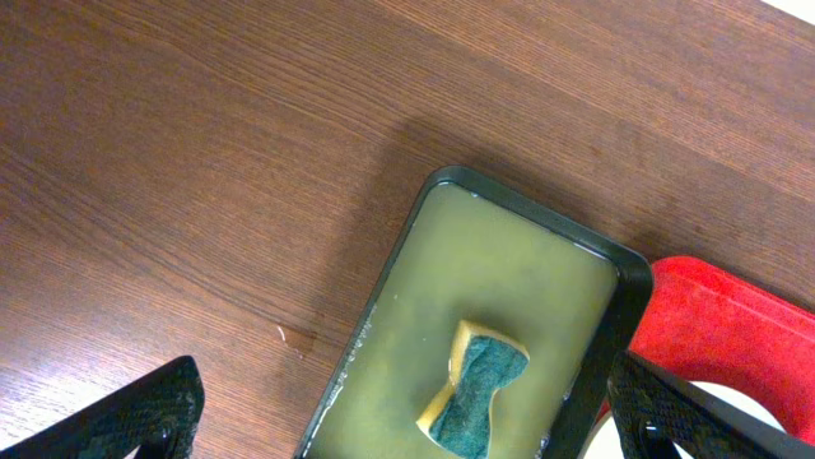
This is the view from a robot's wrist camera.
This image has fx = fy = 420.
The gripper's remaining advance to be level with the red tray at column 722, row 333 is 20.2 cm.
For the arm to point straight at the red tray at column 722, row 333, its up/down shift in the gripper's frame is 15.7 cm down.
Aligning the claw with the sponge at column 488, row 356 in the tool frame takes 5.9 cm to the right and 14.5 cm down.
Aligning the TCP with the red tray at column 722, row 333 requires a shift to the right.
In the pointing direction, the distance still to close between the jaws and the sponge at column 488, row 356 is 16.2 cm.
